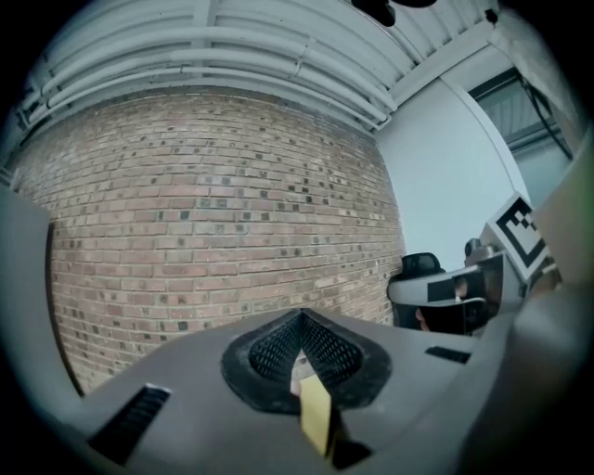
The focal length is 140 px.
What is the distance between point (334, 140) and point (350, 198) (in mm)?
561

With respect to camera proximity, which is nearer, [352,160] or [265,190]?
[265,190]

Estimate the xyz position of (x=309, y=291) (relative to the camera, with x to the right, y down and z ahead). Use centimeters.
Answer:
(4.9, 27.6, 69.7)

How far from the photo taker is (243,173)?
0.65 m

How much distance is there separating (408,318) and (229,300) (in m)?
1.20

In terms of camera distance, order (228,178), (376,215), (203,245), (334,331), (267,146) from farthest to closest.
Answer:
(376,215) → (267,146) → (228,178) → (203,245) → (334,331)

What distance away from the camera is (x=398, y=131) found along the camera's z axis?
1130 millimetres

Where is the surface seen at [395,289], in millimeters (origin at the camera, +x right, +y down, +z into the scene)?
(737, 394, 915)

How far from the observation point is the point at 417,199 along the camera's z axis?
1089 millimetres

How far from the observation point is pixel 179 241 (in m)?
0.48

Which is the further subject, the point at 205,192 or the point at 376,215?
the point at 376,215

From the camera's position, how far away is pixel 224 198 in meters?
0.59

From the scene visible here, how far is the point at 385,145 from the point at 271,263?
180.6 cm

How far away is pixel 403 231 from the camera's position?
122.6 cm

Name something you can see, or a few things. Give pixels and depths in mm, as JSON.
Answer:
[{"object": "brick wall", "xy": [214, 213], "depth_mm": 567}]

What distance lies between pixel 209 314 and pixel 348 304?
2.465ft

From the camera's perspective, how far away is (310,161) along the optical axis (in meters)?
0.85

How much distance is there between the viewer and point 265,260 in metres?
0.63
